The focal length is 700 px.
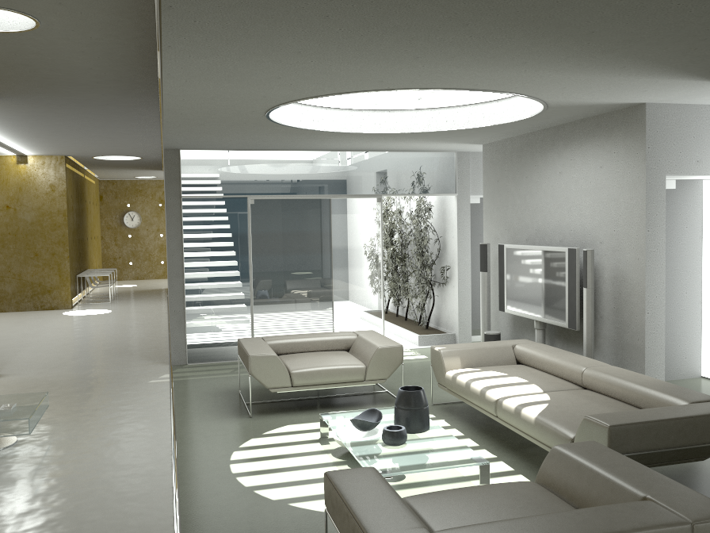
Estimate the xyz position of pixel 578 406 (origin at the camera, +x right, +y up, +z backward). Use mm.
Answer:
(1564, -980, -4919)

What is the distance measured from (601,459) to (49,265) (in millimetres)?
14008

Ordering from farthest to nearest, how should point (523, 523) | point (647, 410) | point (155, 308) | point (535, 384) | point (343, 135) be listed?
point (155, 308)
point (343, 135)
point (535, 384)
point (647, 410)
point (523, 523)

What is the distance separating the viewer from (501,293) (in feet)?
26.3

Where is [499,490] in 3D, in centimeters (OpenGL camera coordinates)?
(71, -109, -344)

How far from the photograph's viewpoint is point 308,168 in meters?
9.17

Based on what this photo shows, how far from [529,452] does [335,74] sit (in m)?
3.09

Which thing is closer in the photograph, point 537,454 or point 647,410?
point 647,410

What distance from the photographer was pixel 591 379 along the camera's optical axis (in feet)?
17.6

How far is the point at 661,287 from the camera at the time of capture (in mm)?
6000

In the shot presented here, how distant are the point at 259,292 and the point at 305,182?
1.54m

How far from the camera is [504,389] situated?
5.48m

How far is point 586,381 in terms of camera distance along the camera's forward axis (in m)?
5.43

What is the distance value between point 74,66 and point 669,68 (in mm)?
5283

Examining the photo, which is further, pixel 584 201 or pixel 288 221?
pixel 288 221

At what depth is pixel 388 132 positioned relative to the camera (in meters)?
7.46

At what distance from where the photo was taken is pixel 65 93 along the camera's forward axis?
8.16m

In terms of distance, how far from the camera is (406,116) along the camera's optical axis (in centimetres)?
745

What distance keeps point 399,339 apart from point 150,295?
9539 mm

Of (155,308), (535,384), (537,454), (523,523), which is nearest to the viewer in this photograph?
(523,523)

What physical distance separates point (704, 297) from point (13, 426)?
236 inches

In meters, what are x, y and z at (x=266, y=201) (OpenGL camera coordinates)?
(-1.13, 0.83, -9.02)

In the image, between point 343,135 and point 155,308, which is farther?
point 155,308
